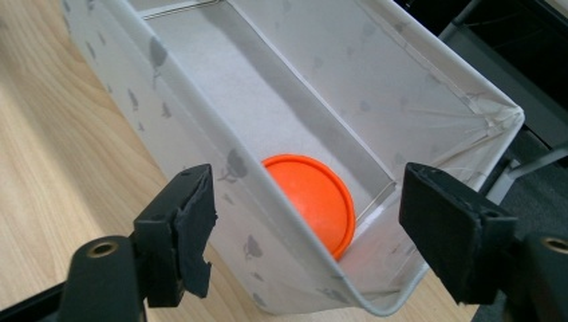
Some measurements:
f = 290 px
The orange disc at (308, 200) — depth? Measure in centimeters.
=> 34.8 centimeters from the camera.
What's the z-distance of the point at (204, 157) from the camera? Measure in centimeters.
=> Around 20.7 centimeters.
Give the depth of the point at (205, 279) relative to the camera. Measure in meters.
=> The depth is 0.089 meters.
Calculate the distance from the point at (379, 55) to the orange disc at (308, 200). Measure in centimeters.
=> ~21.0 centimeters
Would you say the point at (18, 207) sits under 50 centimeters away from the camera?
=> yes
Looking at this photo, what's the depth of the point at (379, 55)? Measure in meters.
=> That's 0.379 meters.
